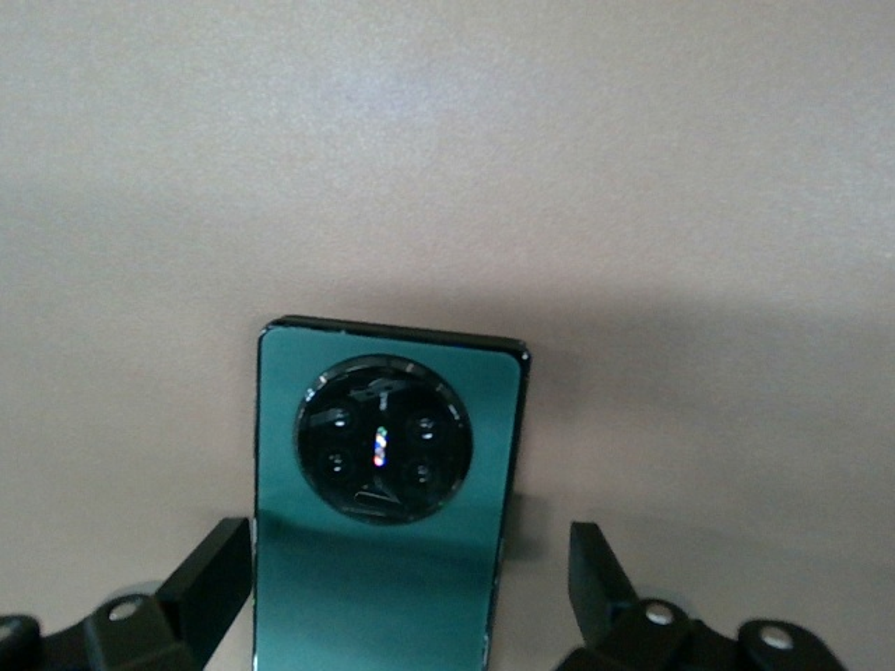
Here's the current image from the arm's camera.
What's the move from fingertips to the dark green phone @ [389, 422], per gripper axis? Use metres. Number only. Use signs: + is left and up and forward.
[0.005, 0.041, -0.021]

